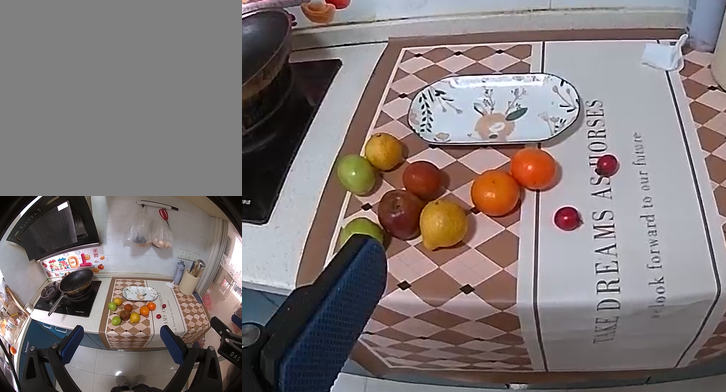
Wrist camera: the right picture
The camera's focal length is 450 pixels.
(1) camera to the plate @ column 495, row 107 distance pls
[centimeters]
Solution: It's about 72.6 centimeters away.
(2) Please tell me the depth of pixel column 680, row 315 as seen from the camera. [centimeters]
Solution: It's roughly 52.6 centimeters from the lens.
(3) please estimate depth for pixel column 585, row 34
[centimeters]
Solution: I'd say 82.3 centimeters.
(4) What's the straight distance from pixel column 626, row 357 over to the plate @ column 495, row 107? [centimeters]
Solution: They're about 45.7 centimeters apart.
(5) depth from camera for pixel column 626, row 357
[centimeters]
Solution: I'd say 66.0 centimeters.
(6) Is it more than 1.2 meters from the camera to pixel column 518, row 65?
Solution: Nope
